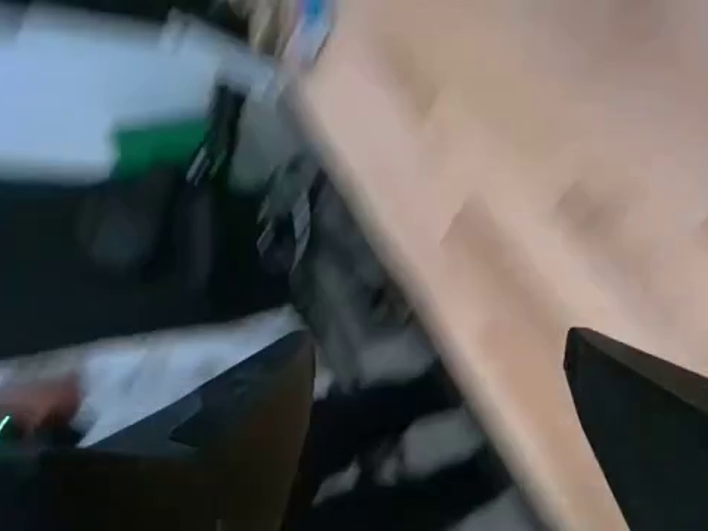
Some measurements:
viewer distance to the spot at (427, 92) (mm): 344
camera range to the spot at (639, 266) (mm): 220
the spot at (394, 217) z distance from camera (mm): 392
